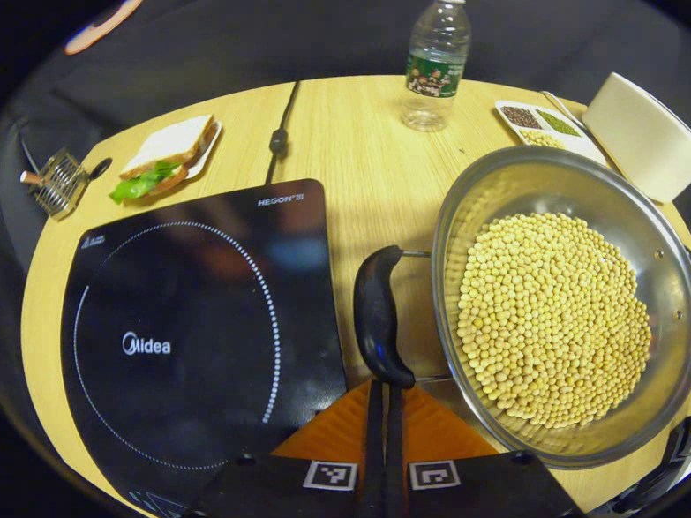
Looking at this photo, what's the depth of the steel pot at pixel (522, 186)?
(a) 78 mm (b) 168 mm
(b)
Depth-wise, how much farther is the spot at pixel (575, 170) than the black induction cooktop at pixel (196, 332)?
(a) 6 mm (b) 11 mm (c) 3 mm (d) 22 mm
(d)
Along the viewing direction, how far away is the plate at pixel (201, 161)?
(a) 134 mm (b) 241 mm (c) 74 mm
(b)
Say which is nearer to the lens: the spot at pixel (379, 221) or the spot at pixel (414, 395).
(a) the spot at pixel (414, 395) (b) the spot at pixel (379, 221)
(a)
The spot at pixel (172, 320) is how far from the camera?
(a) 82 mm (b) 51 mm (c) 132 mm
(c)
Range to the spot at pixel (314, 176)?
(a) 509 mm (b) 233 mm (c) 49 mm (d) 107 mm
(b)
